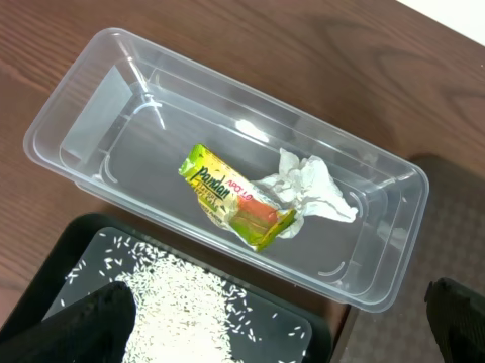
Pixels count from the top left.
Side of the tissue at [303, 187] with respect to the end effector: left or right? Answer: Right.
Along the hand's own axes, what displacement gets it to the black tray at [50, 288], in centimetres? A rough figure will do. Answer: Left by 22 centimetres, down by 16 centimetres, forward by 16 centimetres.
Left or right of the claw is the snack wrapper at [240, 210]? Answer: Left.
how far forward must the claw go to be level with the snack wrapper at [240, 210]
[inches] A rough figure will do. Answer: 9 inches.
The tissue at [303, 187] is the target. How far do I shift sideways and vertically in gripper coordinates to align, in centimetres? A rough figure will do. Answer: Right by 3 centimetres, down by 8 centimetres.
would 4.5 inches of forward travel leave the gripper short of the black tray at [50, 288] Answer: Yes.
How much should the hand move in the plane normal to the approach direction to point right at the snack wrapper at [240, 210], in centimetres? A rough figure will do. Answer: Left by 4 centimetres, down by 10 centimetres.
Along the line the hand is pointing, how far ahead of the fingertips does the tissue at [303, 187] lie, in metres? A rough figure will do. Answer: 0.23 metres.
